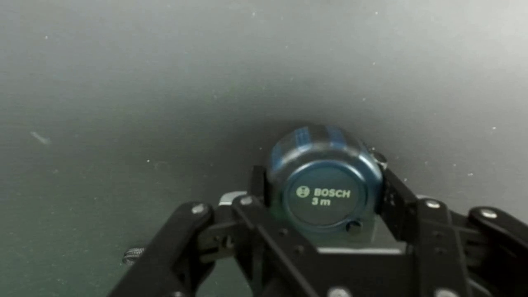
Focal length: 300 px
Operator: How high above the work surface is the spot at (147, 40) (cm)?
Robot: 0.0
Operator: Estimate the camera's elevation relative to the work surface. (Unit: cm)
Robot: 16.9
